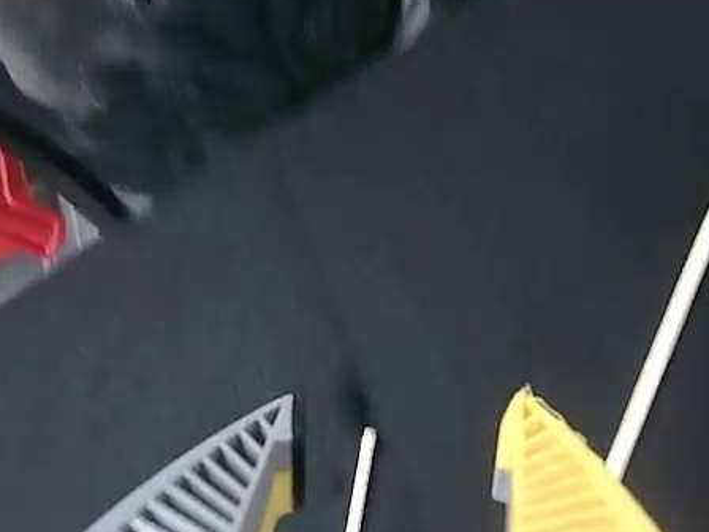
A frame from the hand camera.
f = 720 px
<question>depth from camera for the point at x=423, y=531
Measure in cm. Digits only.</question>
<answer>28.4</answer>
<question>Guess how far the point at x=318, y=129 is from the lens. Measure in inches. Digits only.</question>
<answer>14.2</answer>
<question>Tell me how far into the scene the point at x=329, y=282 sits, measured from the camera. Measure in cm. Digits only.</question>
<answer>33.4</answer>
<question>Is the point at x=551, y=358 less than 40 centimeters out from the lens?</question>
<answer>yes</answer>
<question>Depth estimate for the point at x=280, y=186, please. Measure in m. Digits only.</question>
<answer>0.360</answer>
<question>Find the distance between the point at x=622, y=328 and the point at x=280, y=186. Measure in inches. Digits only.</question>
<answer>6.9</answer>
